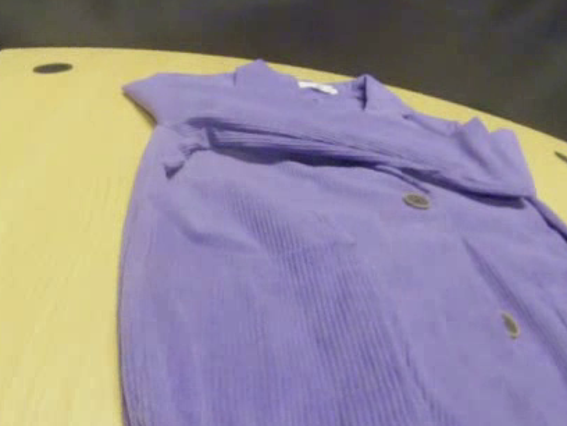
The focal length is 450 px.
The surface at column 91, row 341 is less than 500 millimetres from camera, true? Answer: Yes
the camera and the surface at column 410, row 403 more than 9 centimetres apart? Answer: Yes
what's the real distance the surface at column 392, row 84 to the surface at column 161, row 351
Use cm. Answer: Approx. 75.2 centimetres
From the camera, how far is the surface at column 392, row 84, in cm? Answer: Approx. 80.6 centimetres
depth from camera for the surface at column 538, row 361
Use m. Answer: Approx. 0.264 metres
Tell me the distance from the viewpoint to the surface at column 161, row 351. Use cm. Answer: Approx. 20.6 centimetres
